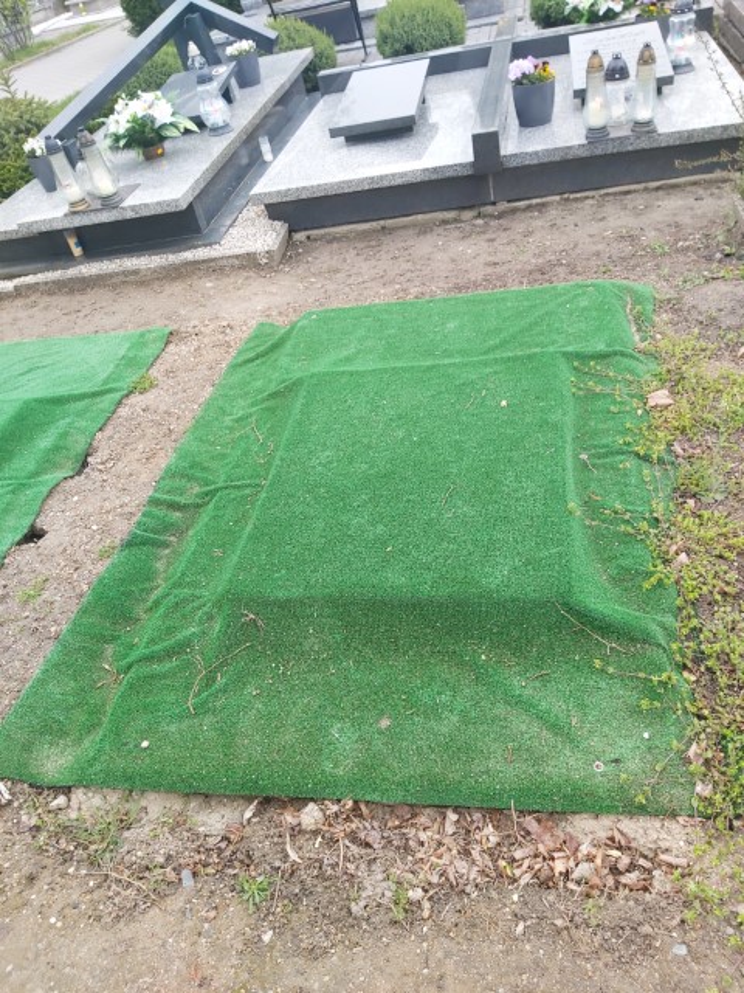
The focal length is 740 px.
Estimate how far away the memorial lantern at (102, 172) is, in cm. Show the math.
Edges: (87, 130), (108, 206)
Physical span ≈ 37.8 cm
Apparent span = √((108 - 87)² + (206 - 130)²) = 79 px
Distance from the camera = focal length · physical span / apparent span = 740 · 37.8 / 79 = 354.1 cm
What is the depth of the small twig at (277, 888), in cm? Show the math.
Edges: (280, 869), (272, 912)
Physical span ≈ 8.1 cm
Apparent span = √((280 - 272)² + (912 - 869)²) = 44 px
Distance from the camera = focal length · physical span / apparent span = 740 · 8.1 / 44 = 136.2 cm
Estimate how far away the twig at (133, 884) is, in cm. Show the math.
Edges: (90, 870), (159, 903)
Physical span ≈ 14.9 cm
Apparent span = √((159 - 90)² + (903 - 870)²) = 76 px
Distance from the camera = focal length · physical span / apparent span = 740 · 14.9 / 76 = 145.1 cm
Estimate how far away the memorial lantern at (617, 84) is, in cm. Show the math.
Edges: (617, 51), (617, 125)
Physical span ≈ 33.7 cm
Apparent span = 125 - 51 = 74 px
Distance from the camera = focal length · physical span / apparent span = 740 · 33.7 / 74 = 337.0 cm
